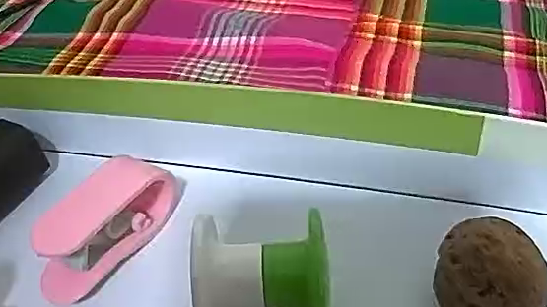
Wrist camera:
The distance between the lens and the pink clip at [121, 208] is 16.4 cm.
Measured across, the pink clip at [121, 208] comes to 2.5 cm.
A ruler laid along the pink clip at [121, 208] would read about 4.6 cm.
